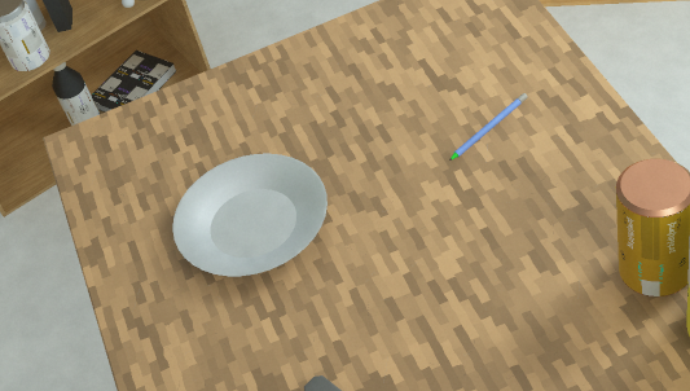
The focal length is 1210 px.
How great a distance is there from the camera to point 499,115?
1294 millimetres

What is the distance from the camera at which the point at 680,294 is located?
111.5cm

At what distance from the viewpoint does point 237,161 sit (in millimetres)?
1305

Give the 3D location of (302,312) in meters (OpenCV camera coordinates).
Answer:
(-0.042, 0.114, 1.181)

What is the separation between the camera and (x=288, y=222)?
4.119 feet

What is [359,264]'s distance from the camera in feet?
3.958

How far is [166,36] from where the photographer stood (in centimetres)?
272.9

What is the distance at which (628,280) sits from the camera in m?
1.118

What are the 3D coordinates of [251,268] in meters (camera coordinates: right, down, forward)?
(-0.093, 0.073, 1.207)

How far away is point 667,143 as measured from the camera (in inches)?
89.60

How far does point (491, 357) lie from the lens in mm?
1108

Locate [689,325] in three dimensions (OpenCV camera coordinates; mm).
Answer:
(299, 113, 1068)
